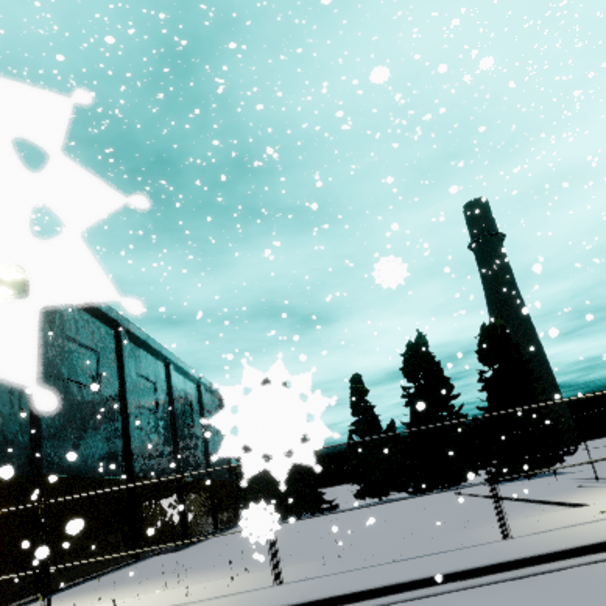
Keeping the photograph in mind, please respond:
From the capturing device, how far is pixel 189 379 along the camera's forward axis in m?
51.0

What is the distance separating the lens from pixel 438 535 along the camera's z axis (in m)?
15.2

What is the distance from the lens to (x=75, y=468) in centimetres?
2617

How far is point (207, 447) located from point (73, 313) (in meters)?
26.1

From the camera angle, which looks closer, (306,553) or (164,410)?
(306,553)

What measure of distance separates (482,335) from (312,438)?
133ft

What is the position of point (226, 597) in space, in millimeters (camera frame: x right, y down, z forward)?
(-1770, 6923, 11112)

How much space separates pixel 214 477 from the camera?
51.1m

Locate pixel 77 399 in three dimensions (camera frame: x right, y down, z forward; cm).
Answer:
(-1250, 559, 2807)

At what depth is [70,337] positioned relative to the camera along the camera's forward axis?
29.1m

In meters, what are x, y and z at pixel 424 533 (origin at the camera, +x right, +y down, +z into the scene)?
(4.19, 8.01, 16.23)

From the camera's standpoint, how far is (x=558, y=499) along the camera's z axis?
55.6ft

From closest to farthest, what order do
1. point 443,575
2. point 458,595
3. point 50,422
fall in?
1. point 458,595
2. point 443,575
3. point 50,422

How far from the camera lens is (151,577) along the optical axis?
19656mm

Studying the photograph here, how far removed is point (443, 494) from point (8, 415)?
2773 centimetres

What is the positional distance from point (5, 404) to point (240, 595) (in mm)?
15967

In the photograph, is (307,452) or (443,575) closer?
(307,452)

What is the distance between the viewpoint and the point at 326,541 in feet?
65.2

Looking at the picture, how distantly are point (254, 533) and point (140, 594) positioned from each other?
16956 mm

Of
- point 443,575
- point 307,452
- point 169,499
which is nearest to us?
point 307,452

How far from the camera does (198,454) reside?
49.1 metres

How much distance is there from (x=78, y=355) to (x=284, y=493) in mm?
25405
